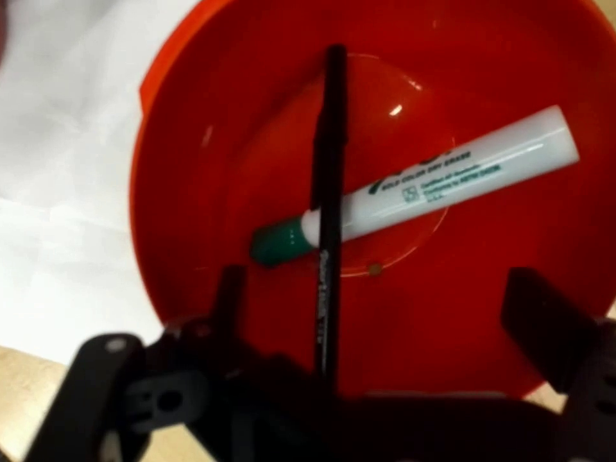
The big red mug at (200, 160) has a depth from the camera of 0.162m.
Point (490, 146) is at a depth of 0.153m.
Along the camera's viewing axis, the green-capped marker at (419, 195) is 0.163m out.
